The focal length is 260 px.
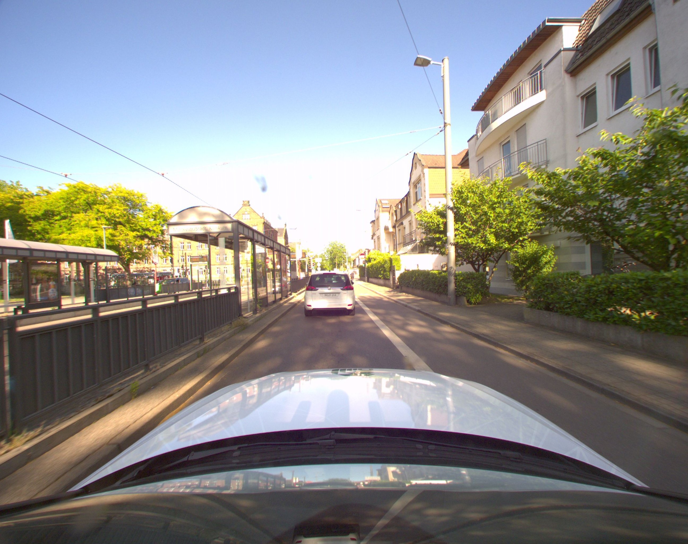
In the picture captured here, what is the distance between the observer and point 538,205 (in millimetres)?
6447

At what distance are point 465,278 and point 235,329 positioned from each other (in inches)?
312

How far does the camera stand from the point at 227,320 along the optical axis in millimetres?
6042

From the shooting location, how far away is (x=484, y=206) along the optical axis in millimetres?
10290

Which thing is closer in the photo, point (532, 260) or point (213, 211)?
point (213, 211)

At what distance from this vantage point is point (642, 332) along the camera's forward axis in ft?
13.5

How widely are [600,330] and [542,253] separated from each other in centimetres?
569

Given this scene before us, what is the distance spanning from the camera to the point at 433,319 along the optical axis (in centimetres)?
816

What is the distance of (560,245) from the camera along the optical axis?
10.3 metres

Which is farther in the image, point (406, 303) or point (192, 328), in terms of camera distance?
point (406, 303)

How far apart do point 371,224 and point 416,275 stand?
38.1 m

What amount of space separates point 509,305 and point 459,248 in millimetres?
3417

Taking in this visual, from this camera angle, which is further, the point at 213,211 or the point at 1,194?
the point at 1,194

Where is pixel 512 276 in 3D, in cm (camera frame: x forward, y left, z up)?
(1039, -660, -22)

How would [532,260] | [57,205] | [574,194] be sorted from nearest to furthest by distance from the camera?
1. [574,194]
2. [532,260]
3. [57,205]

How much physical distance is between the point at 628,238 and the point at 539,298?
2006 mm

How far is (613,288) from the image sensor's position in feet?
14.6

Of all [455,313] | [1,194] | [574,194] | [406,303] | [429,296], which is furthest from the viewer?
[1,194]

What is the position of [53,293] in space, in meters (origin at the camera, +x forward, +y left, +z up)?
(12.69, 14.58, -1.10)

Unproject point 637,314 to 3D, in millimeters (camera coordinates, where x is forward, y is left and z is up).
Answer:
(4516, -5075, -760)

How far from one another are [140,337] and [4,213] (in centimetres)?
4433

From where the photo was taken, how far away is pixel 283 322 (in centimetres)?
792

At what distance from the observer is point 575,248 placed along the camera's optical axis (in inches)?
387
